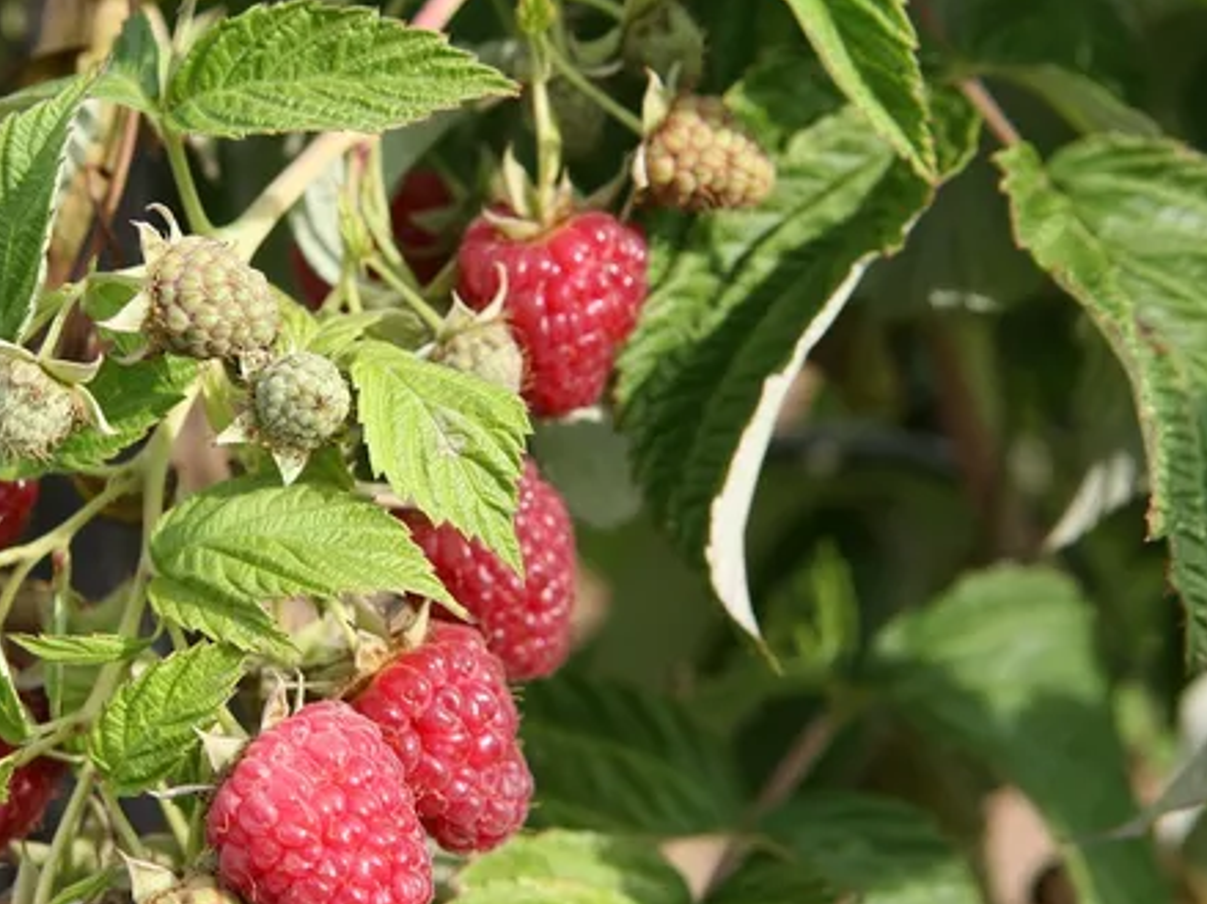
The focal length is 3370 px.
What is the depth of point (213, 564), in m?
0.29
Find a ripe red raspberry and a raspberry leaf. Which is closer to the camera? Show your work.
Ripe red raspberry: pixel (325, 831), depth ≈ 28.2 cm
Raspberry leaf: pixel (757, 325), depth ≈ 33.7 cm
Depths: 28.2 < 33.7
Answer: ripe red raspberry
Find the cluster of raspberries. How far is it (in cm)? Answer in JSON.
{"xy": [309, 767], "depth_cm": 28.5}
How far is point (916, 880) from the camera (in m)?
0.39
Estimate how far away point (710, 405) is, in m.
0.33
